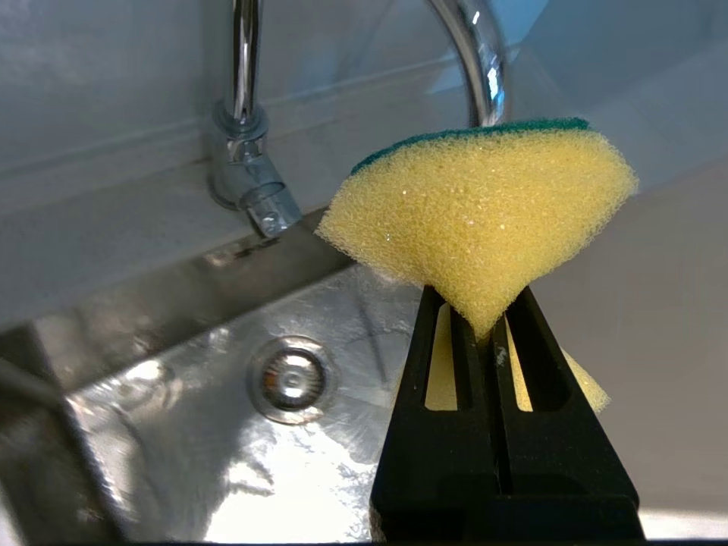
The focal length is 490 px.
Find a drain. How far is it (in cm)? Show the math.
Position in the image: (292, 372)
Opposite edges: (291, 336), (291, 424)
Span in pixels = 424 - 336 = 88 px
Actual span: about 11.0 cm
Distance from the camera = focal length * actual span / span in pixels = 490 * 11.0 / 88 = 61.2 cm
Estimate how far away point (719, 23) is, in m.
0.427
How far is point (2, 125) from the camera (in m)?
0.323
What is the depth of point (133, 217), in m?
0.431
